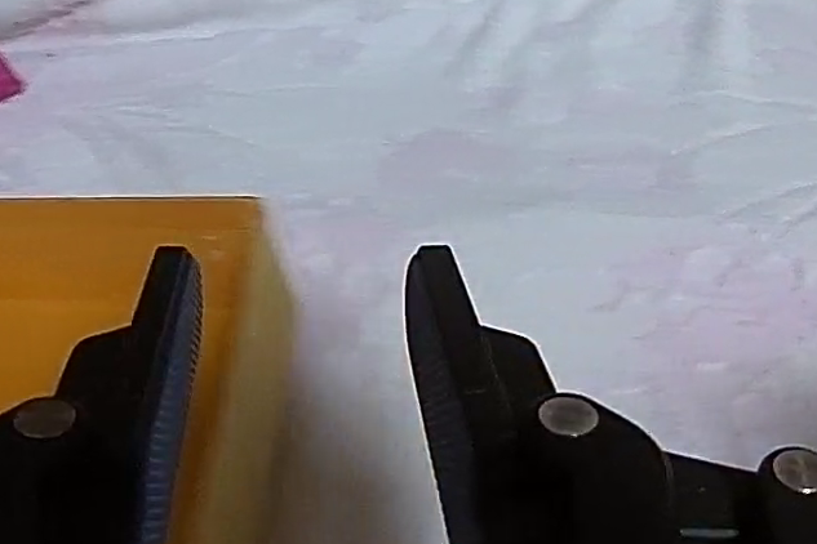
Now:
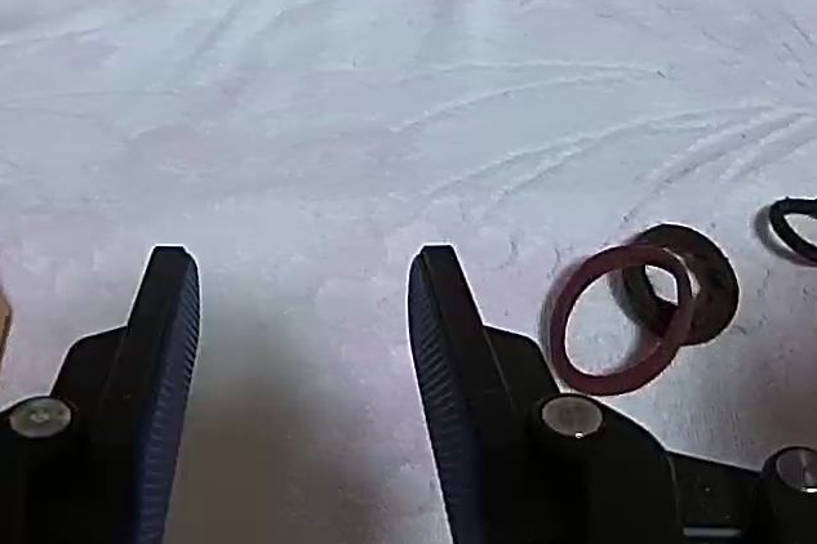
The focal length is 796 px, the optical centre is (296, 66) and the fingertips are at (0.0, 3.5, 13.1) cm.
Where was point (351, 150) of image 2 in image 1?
[635, 169]
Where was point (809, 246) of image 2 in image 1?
out of view
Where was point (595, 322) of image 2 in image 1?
out of view
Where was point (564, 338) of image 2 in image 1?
out of view
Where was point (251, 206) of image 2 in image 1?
[544, 217]
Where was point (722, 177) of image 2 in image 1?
out of view
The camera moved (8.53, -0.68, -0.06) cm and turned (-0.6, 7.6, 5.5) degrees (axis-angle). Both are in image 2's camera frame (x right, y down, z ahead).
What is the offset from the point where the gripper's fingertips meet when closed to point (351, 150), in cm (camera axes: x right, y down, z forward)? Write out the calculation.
Same point in image 1: (635, 169)
Lens distortion: too large to triangulate
Depth by eye ~ 35.0 cm
Right of the camera = (x - centre x) * depth / focal length = (351 - 296) * 35.0 / 796 = 2.4 cm
Down from the camera = (y - centre y) * depth / focal length = (150 - 66) * 35.0 / 796 = 3.7 cm
From the fingertips = (right, down, depth) - fingertips = (2.4, 3.7, 35.0) - (0.0, 3.5, 13.1) = (2.4, 0.2, 21.9) cm
Between the fingers? no
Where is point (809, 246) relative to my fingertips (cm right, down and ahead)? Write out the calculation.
Same point in image 1: out of view, so can't triangulate
Depth by eye ~ 24.0 cm
Right of the camera ~ 18.7 cm
Down from the camera ~ 6.6 cm
From the fingertips = (right, down, depth) - fingertips = (18.7, 6.6, 24.0) - (0.0, 3.5, 13.1) = (18.7, 3.1, 10.9) cm
Between the fingers? no
